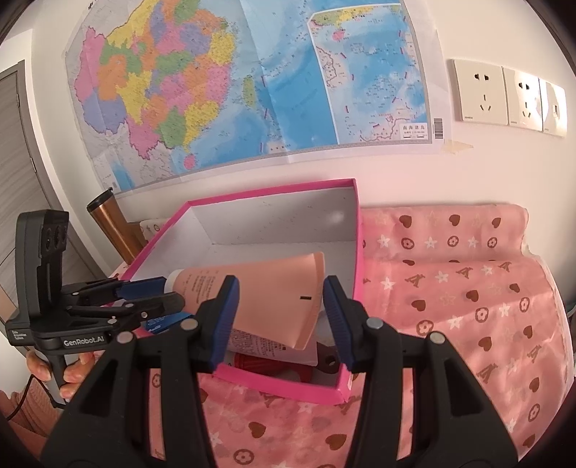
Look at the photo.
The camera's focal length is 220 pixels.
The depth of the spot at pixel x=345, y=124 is 26 cm.
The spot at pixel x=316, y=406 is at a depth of 17 cm.
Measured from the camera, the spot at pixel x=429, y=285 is 24 cm away.
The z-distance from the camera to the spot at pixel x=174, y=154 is 38 cm.
